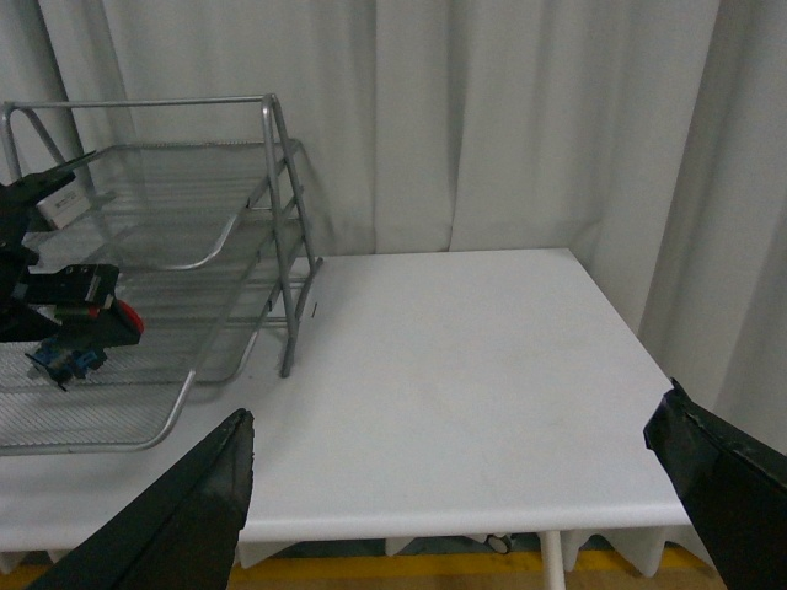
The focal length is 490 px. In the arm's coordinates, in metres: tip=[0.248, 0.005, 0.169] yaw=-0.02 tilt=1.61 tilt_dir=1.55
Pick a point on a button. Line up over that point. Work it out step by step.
Button: pixel (130, 316)
Where the gripper would land: below the picture
Error right in the picture ~ -0.205 m
Error up in the picture ~ 0.230 m
Picture right, in the arm's axes = (cos(yaw), sin(yaw)) = (cos(-0.02), sin(-0.02)) = (1.000, -0.020)
Picture up, in the arm's axes = (-sin(yaw), cos(yaw)) = (0.020, 1.000)
Move = error right * picture right + error up * picture up = -0.205 * (1.000, -0.020) + 0.230 * (0.020, 1.000) = (-0.200, 0.234) m
New position = tip + move = (0.248, 0.005) + (-0.200, 0.234) = (0.048, 0.239) m
Length of the move = sqrt((-0.200)**2 + 0.234**2) = 0.308 m
Lined up already (within 0.02 m)? 0.308 >= 0.02, so no
